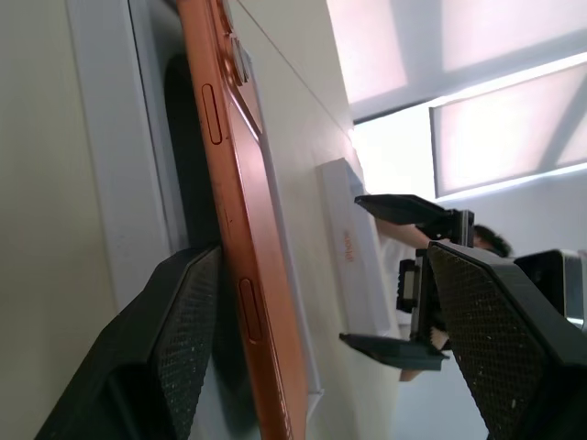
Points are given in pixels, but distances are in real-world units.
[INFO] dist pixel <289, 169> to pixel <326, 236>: 96 mm
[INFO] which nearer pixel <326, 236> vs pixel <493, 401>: Pixel <493, 401>
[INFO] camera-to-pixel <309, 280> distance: 275 mm
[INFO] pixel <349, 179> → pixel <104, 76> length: 350 mm
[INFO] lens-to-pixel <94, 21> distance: 110 mm
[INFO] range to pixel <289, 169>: 288 mm
